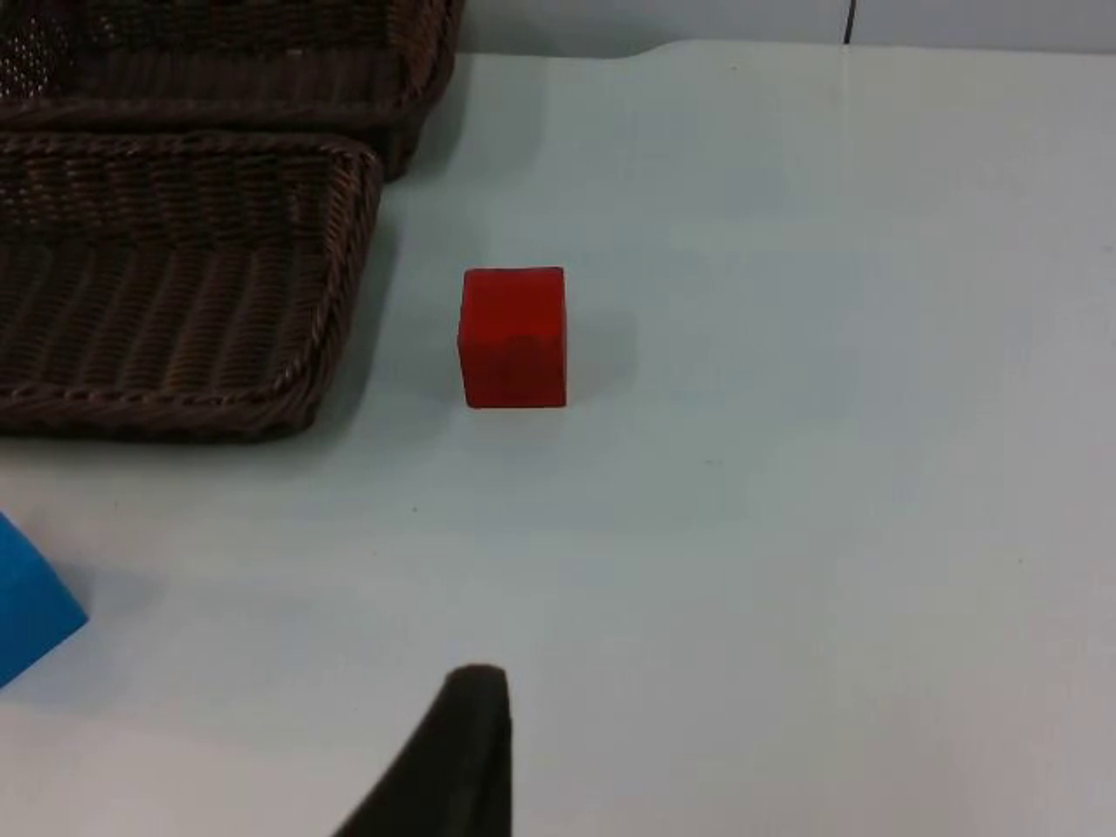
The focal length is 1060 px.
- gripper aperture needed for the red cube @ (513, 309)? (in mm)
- Just about 48 mm.
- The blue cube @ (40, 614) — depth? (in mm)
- The depth is 429 mm.
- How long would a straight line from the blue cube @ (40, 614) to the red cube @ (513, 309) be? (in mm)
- Around 237 mm, point to point.
